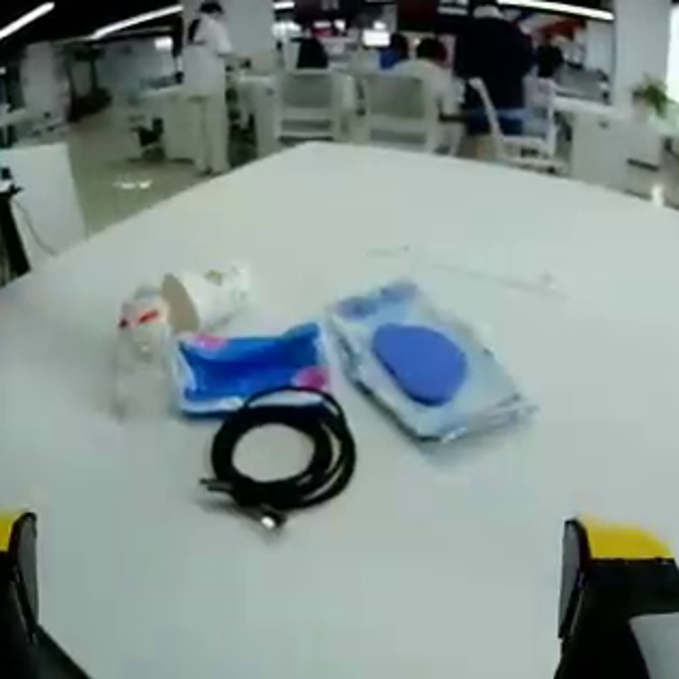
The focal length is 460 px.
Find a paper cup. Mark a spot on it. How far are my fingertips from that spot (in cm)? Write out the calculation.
Where the fingertips would meet: pixel (326, 507), depth ≈ 12.8 cm
Paper cup: pixel (204, 297), depth ≈ 44.9 cm
Forward = object depth - fingertip depth = 44.9 - 12.8 = 32.1 cm
Right of the fingertips ≈ -9.5 cm
Down from the fingertips ≈ -7.9 cm
Total distance = √(forward² + right² + down²) = √(32.1² + (-9.5)² + (-7.9)²) = 34.4 cm
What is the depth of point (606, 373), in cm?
37.3
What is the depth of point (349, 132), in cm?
281.9
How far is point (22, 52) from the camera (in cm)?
414.1
